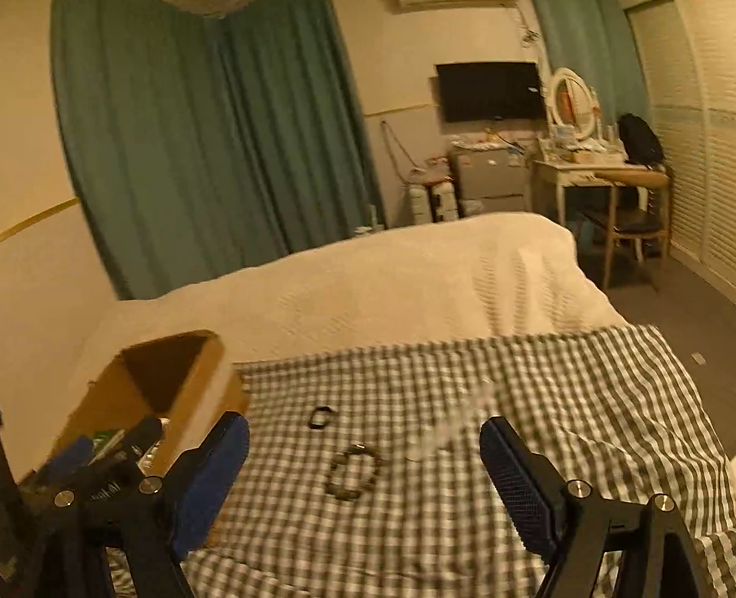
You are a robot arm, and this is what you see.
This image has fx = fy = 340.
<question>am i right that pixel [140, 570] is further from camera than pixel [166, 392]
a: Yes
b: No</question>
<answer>b</answer>
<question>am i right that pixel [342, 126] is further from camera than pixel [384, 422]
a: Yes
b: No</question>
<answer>a</answer>
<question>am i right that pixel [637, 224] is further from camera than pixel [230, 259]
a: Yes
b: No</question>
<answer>b</answer>
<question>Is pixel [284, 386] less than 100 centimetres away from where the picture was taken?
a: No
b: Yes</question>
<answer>b</answer>
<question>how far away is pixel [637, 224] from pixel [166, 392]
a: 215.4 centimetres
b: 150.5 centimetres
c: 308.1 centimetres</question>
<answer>a</answer>
